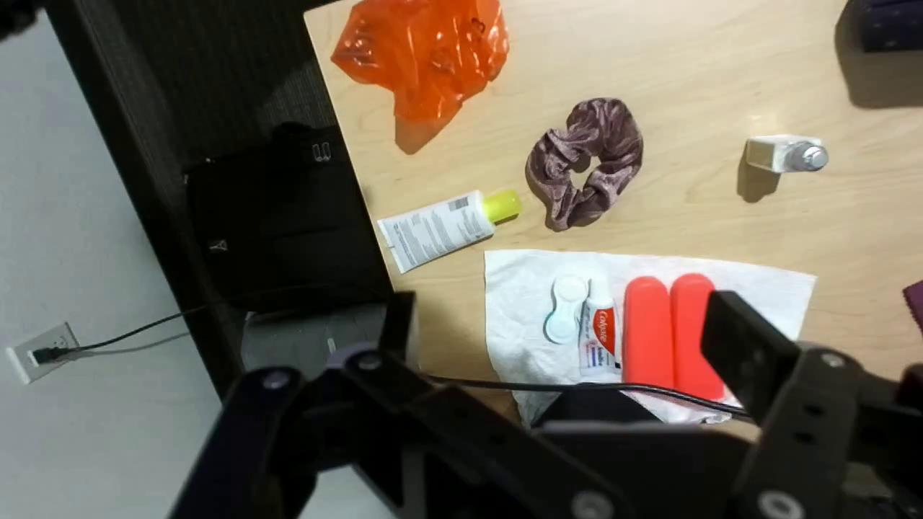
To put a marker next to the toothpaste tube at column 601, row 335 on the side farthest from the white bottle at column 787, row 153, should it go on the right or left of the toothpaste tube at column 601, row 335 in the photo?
left

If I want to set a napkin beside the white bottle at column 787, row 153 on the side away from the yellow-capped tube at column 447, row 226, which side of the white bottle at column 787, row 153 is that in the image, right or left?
right

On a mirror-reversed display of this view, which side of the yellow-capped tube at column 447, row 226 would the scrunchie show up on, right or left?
left

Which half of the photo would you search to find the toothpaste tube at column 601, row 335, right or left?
right

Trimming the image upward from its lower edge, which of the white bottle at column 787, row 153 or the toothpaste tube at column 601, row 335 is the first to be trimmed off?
the toothpaste tube

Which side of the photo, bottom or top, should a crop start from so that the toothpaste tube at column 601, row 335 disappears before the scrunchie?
bottom

